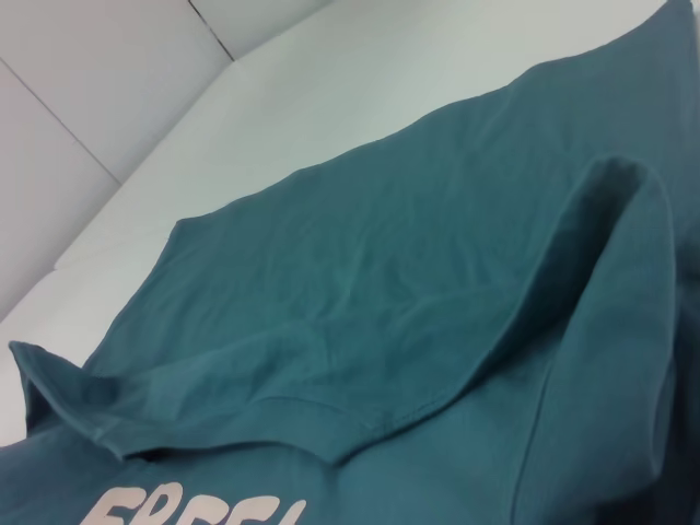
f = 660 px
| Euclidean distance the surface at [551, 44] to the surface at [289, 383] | 34 centimeters |
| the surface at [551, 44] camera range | 53 centimeters |
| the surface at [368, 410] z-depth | 32 centimeters |
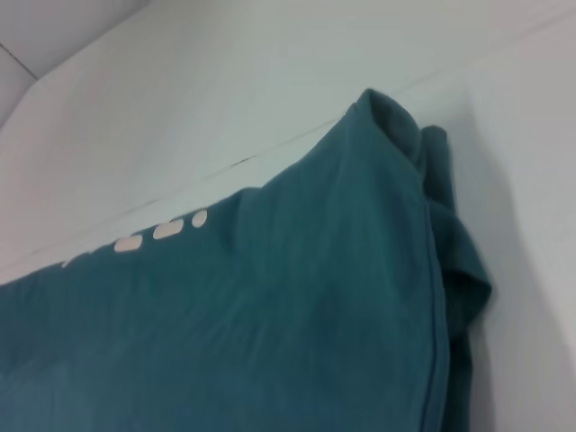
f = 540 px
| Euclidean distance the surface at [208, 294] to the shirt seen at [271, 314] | 6 centimeters |
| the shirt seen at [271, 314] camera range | 32 centimeters |
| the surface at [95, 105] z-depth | 82 centimeters |
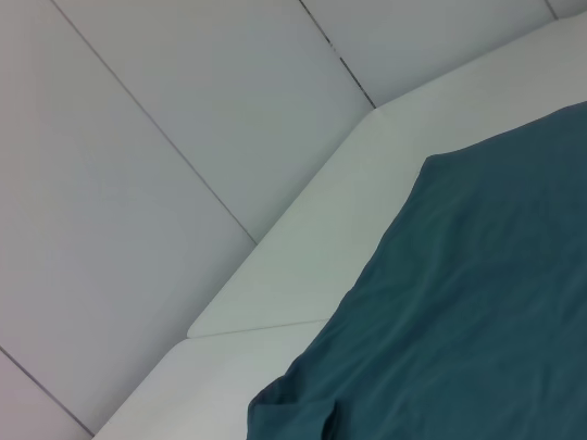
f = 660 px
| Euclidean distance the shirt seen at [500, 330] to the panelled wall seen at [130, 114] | 68 centimeters |
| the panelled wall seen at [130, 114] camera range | 98 centimeters |
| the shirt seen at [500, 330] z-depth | 47 centimeters |
